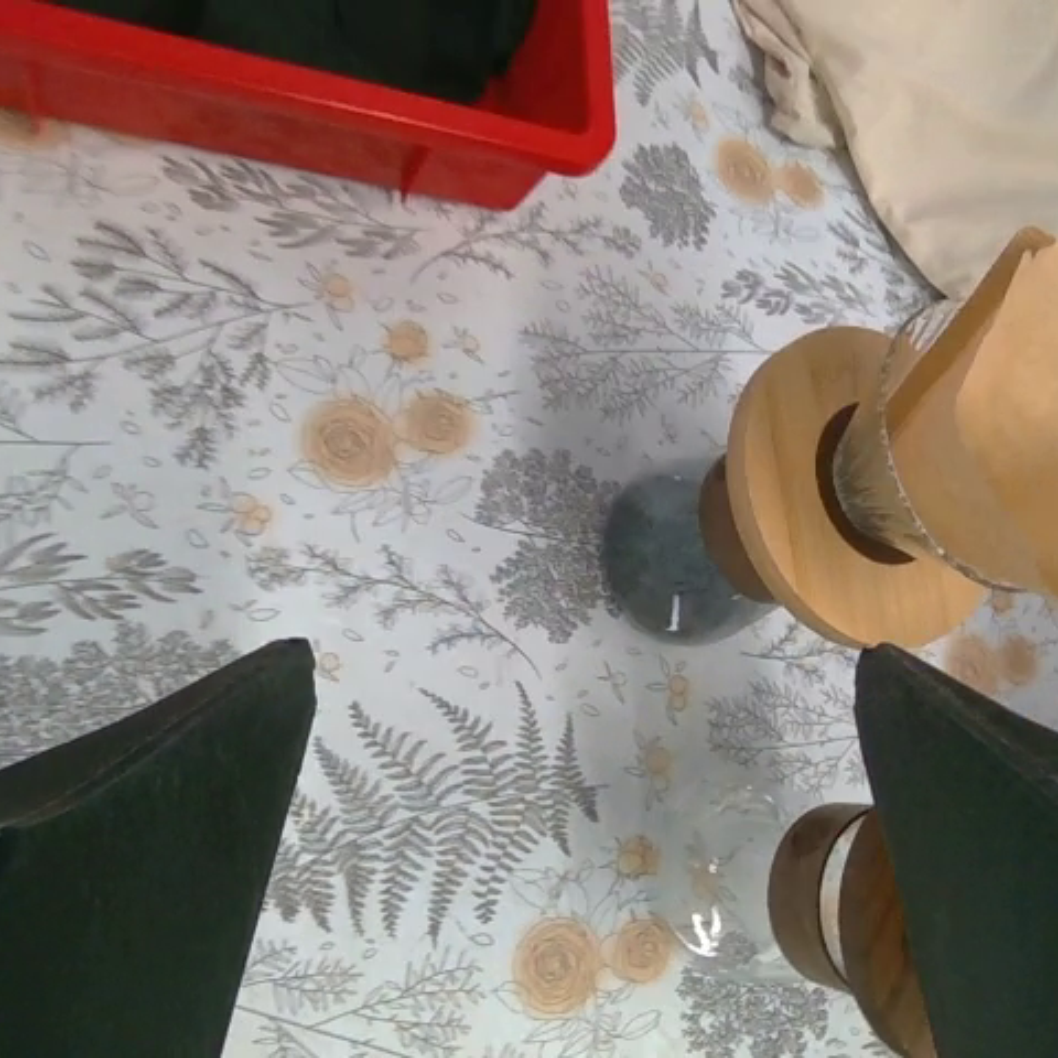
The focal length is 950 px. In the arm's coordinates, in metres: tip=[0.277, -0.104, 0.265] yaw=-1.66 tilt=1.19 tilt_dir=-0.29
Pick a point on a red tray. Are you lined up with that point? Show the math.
Red tray: at (34, 56)
Spot straight below the gripper: (302, 745)
Offset right in the picture: about -0.119 m
Offset up in the picture: about 0.215 m
Picture right, in the arm's axes = (cos(yaw), sin(yaw)) = (cos(-1.66), sin(-1.66)) = (-0.089, -0.996)
Picture up, in the arm's axes = (-sin(yaw), cos(yaw)) = (0.996, -0.089)
Move = offset right * picture right + offset up * picture up = -0.119 * (-0.089, -0.996) + 0.215 * (0.996, -0.089) = (0.225, 0.099) m
Target = tip + move = (0.277, -0.104) + (0.225, 0.099) = (0.502, -0.005) m
Length of the move = sqrt(0.225^2 + 0.099^2) = 0.246 m
Lined up (within 0.02 m)? 0.246 >= 0.02, so no
